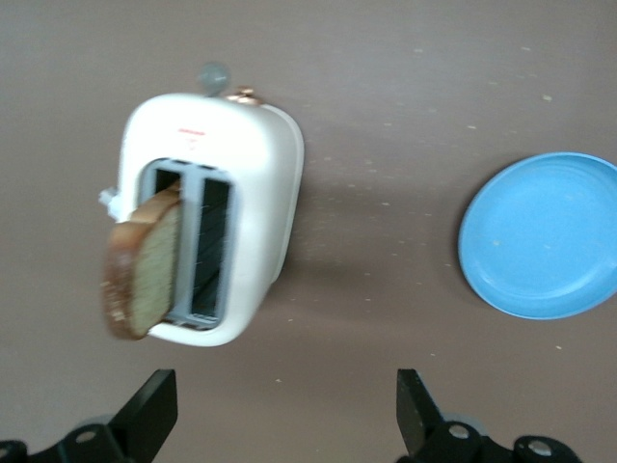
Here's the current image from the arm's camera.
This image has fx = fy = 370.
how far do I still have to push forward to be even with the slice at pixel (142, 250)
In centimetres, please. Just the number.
10.0
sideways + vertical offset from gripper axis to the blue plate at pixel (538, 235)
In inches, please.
right by 10.9, up by 1.5
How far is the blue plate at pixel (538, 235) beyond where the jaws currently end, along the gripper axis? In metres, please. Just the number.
0.278
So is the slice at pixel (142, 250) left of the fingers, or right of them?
left
